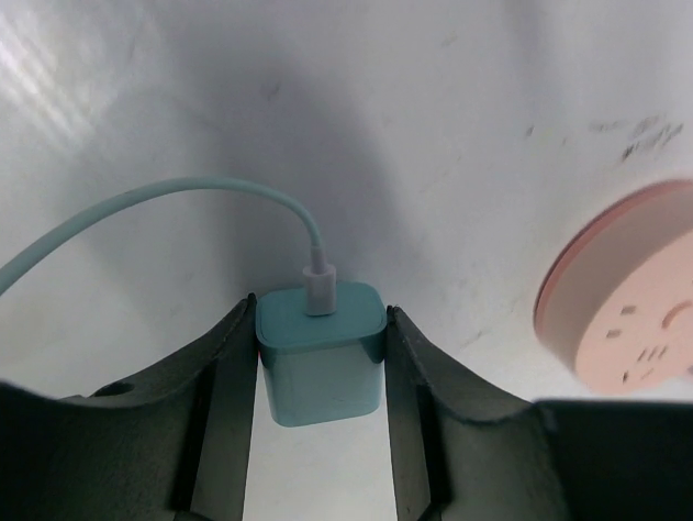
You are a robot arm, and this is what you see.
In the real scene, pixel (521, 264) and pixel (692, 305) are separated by 7.5 cm, point to point.
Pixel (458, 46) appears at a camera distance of 12.4 cm.
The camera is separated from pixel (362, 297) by 14.7 cm.
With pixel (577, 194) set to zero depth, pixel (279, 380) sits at -2.9 cm.
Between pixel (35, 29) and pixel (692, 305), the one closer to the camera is pixel (35, 29).
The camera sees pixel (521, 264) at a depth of 18.1 cm.
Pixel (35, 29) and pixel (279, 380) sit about 11.2 cm from each other.
